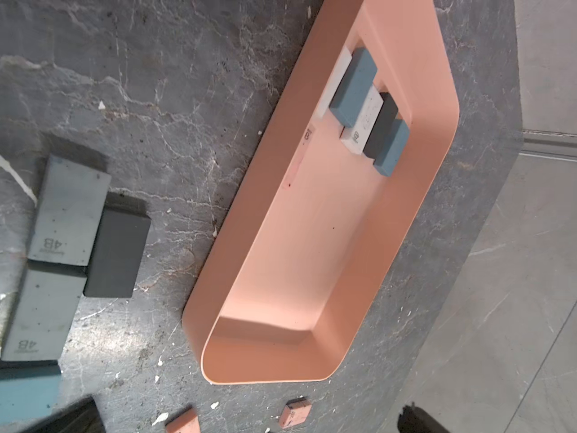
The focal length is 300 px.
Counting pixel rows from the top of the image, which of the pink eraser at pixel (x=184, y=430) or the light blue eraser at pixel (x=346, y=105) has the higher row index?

the pink eraser

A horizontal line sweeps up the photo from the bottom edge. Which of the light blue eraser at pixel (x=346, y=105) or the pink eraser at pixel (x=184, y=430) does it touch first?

the pink eraser

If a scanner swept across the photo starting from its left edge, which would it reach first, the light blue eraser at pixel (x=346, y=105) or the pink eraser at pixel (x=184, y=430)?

the pink eraser

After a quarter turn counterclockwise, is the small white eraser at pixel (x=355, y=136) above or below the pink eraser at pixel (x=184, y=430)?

above

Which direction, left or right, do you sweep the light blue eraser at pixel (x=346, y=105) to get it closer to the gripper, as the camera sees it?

left

